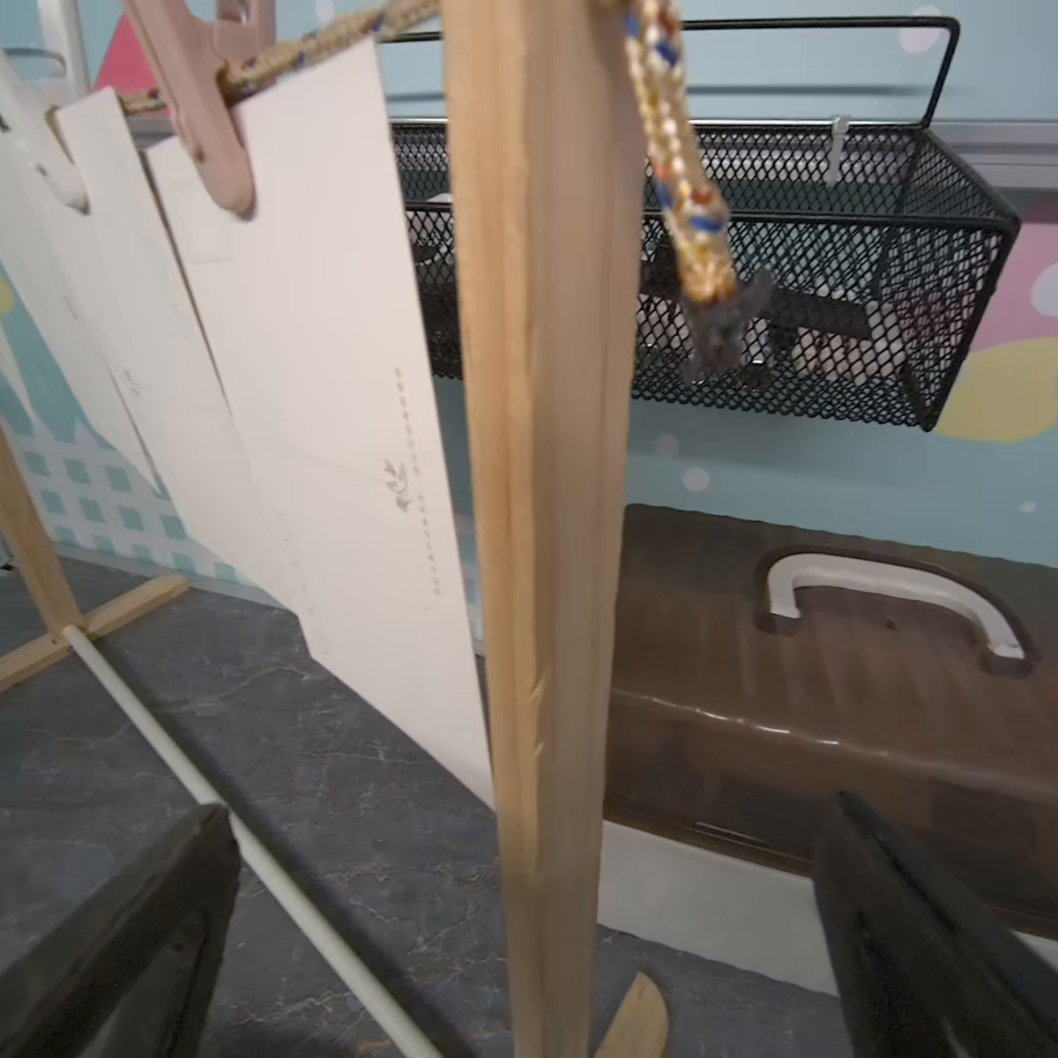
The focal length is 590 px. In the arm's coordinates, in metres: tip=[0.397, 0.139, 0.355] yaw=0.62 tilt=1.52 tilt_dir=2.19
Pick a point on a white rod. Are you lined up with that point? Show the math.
White rod: at (381, 1004)
Where the gripper would land, going straight down: below the picture
Error right in the picture ≈ -0.080 m
Error up in the picture ≈ 0.119 m
Picture right, in the arm's axes = (cos(yaw), sin(yaw)) = (cos(0.62), sin(0.62)) = (0.814, 0.581)
Picture up, in the arm's axes = (-sin(yaw), cos(yaw)) = (-0.581, 0.814)
Move = error right * picture right + error up * picture up = -0.080 * (0.814, 0.581) + 0.119 * (-0.581, 0.814) = (-0.134, 0.050) m
Target = tip + move = (0.397, 0.139) + (-0.134, 0.050) = (0.263, 0.189) m
Distance to move = sqrt((-0.134)^2 + 0.050^2) = 0.143 m
Lined up (within 0.02 m)? 0.143 >= 0.02, so no
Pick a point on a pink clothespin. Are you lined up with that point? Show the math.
Pink clothespin: at (187, 49)
Where the gripper would land, going straight down: below the picture
Error right in the picture ≈ -0.064 m
Error up in the picture ≈ 0.074 m
Picture right, in the arm's axes = (cos(yaw), sin(yaw)) = (cos(0.62), sin(0.62)) = (0.814, 0.581)
Picture up, in the arm's axes = (-sin(yaw), cos(yaw)) = (-0.581, 0.814)
Move = error right * picture right + error up * picture up = -0.064 * (0.814, 0.581) + 0.074 * (-0.581, 0.814) = (-0.095, 0.023) m
Target = tip + move = (0.397, 0.139) + (-0.095, 0.023) = (0.302, 0.162) m
Distance to move = sqrt((-0.095)^2 + 0.023^2) = 0.098 m
Lined up (within 0.02 m)? 0.098 >= 0.02, so no
